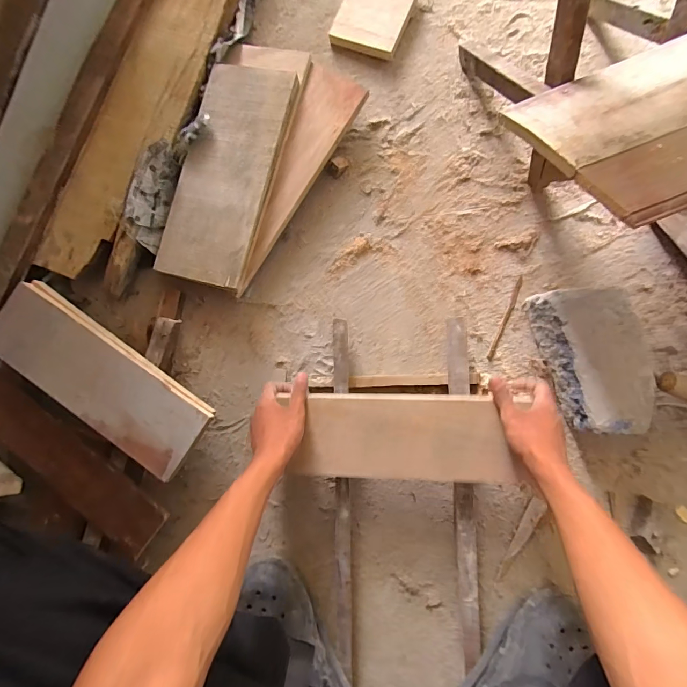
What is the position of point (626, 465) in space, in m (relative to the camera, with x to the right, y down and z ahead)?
(0.419, 0.181, 0.568)

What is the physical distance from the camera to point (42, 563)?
0.31m

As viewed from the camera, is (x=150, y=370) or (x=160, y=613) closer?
(x=160, y=613)

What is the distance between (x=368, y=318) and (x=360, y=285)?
0.182 ft

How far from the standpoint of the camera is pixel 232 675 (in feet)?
1.29

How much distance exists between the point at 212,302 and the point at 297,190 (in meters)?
0.23

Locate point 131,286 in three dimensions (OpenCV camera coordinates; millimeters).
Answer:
(-347, -93, 628)

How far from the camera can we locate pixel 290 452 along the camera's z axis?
480 millimetres

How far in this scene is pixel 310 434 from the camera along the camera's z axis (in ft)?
1.76

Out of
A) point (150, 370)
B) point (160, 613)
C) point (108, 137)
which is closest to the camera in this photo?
point (160, 613)

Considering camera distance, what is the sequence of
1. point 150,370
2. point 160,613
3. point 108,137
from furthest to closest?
point 108,137 > point 150,370 > point 160,613

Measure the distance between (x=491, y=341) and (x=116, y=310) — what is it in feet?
2.04

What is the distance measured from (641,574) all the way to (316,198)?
0.60 meters

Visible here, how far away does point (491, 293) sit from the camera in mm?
602

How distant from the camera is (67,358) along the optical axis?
567 millimetres

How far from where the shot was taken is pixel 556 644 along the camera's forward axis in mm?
502

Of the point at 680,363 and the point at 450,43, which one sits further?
the point at 450,43

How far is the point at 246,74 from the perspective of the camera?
1.991ft

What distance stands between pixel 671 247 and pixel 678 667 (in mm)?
547

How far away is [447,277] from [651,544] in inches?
18.58

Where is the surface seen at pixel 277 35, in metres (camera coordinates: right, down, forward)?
(-0.115, -0.533, 0.663)

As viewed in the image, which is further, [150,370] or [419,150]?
[419,150]

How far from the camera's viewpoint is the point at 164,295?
2.052 feet
